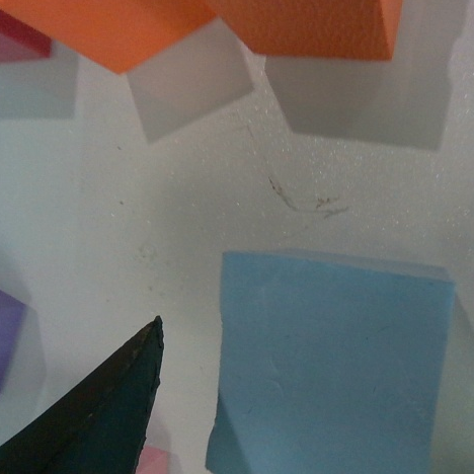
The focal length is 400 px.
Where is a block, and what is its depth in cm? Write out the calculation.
Position in the image: (335, 339)
Endpoints: (220, 360), (438, 377)
Apparent size = sqrt((438 - 220)^2 + (377 - 360)^2) = 219 px
Real size ≈ 5.4 cm
Depth = focal length * real size / apparent size = 400 * 5.4 / 219 = 9.9 cm
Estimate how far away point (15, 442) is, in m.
0.064
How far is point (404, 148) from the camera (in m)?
0.153
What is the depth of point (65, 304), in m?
0.210
